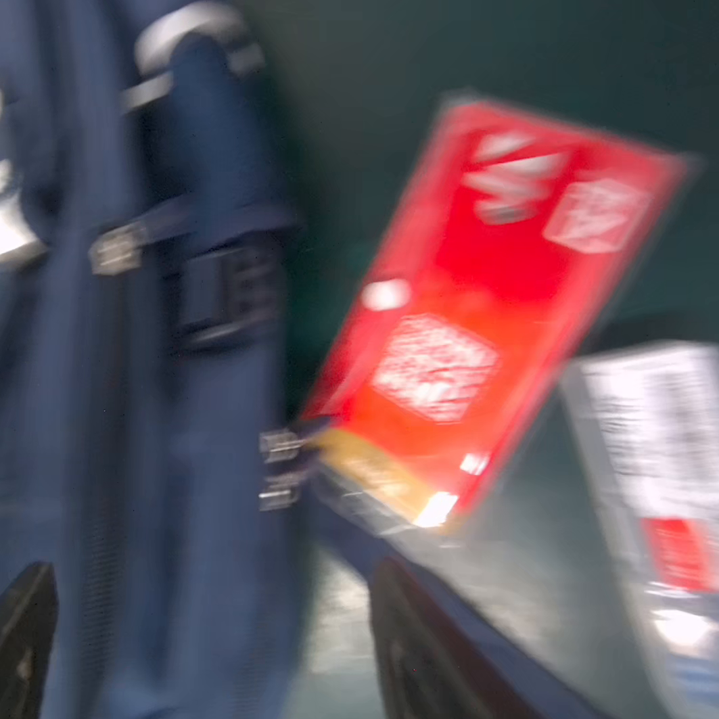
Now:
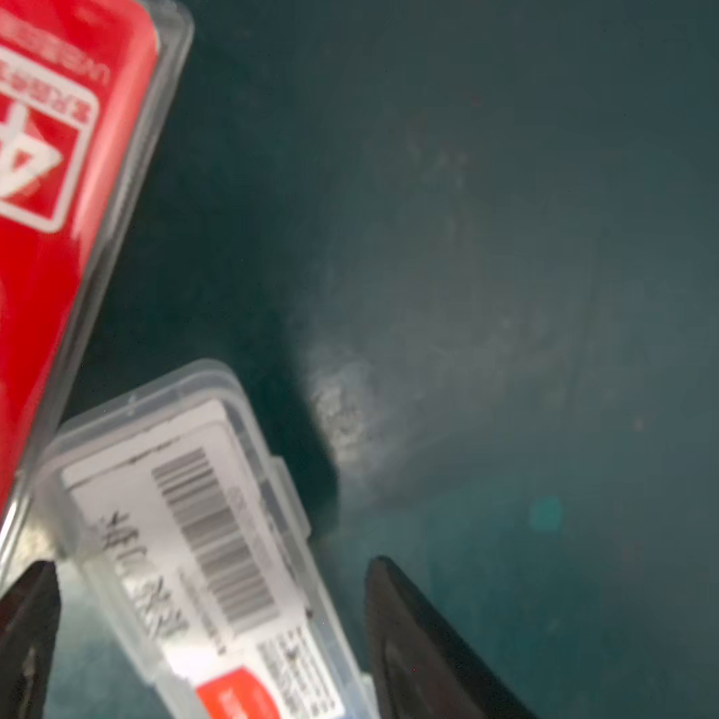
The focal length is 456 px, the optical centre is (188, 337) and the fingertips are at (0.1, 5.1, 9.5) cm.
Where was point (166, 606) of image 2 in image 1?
[632, 458]
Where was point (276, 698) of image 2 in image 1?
[708, 549]
